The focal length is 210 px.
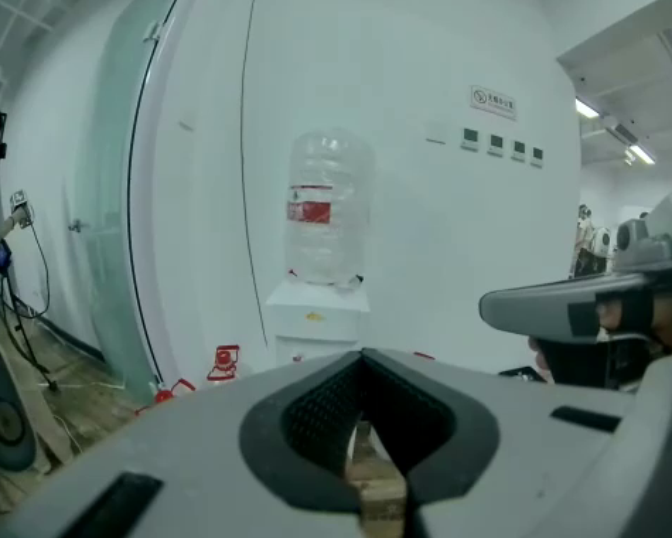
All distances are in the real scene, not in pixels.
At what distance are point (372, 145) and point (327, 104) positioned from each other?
0.243 metres

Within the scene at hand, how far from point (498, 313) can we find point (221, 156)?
0.944 metres

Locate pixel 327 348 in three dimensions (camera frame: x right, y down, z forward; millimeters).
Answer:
(-29, 250, 658)

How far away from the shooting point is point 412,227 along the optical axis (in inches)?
31.74

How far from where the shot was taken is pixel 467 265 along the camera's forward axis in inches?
32.97

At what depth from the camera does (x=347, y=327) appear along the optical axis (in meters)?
0.604

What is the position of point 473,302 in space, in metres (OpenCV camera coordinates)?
(0.636, 0.170, 0.882)

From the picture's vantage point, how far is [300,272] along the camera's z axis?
0.635 meters

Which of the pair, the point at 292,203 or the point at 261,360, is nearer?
the point at 292,203

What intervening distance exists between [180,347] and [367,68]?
1363mm

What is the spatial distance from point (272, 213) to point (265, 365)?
27.14 inches

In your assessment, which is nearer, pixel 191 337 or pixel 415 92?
pixel 415 92

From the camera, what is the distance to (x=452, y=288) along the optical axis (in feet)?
2.841

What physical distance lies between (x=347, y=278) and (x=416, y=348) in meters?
0.587

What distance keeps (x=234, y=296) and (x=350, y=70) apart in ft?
3.417

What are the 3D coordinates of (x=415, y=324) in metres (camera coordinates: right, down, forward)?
(0.351, 0.258, 0.914)

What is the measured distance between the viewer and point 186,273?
819 millimetres

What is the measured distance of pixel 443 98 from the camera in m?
0.652

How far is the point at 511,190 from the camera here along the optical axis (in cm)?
74.0

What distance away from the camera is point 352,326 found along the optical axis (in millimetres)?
604

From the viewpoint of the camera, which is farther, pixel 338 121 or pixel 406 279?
pixel 406 279
